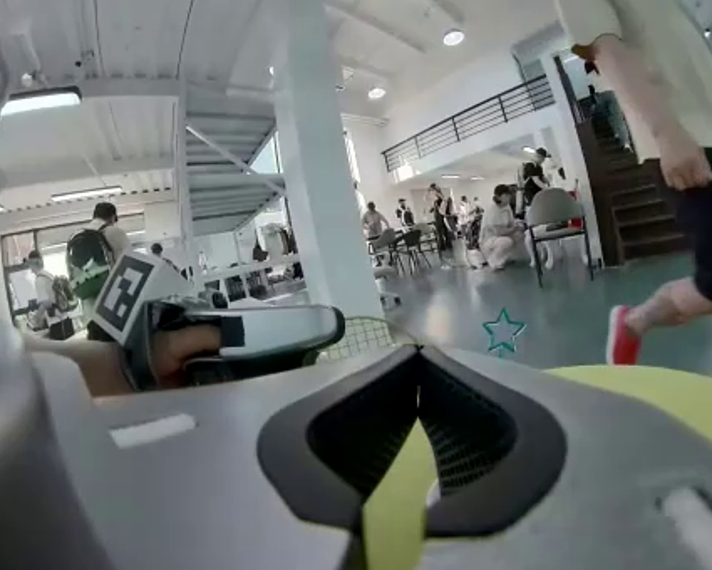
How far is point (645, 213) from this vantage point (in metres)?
1.305

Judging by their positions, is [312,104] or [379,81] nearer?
[312,104]

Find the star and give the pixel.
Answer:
[503,332]

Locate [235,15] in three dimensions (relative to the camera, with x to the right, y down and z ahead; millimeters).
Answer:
(-1055, -1828, 1224)

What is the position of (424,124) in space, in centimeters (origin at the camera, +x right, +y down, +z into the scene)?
(180.9, -457.7, 618.1)

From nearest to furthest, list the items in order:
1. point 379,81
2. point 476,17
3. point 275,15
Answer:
point 275,15
point 476,17
point 379,81

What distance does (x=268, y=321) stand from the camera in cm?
17.2

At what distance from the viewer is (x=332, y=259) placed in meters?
1.062

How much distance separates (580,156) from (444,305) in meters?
1.755

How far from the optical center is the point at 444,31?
4.210m

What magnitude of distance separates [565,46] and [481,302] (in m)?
7.539

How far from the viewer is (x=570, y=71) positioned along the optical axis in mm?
3284

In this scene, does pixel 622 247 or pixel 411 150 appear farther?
pixel 411 150

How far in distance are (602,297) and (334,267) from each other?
164.8cm

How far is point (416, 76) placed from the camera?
5.802 metres

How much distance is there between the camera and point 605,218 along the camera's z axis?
138.2 cm

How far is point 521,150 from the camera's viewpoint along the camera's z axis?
5000 mm

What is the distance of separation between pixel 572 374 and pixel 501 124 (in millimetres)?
6401
